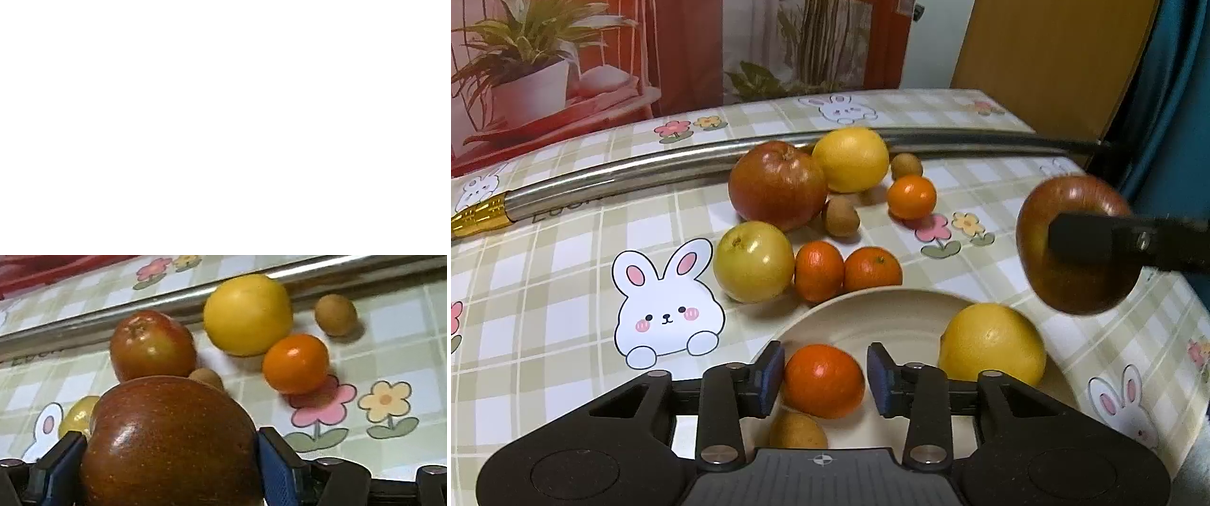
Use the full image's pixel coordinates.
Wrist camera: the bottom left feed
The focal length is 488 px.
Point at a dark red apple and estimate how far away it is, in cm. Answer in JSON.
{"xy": [169, 472], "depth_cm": 10.6}
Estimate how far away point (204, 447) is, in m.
0.11
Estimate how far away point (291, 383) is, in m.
0.27
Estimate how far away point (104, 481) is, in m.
0.11
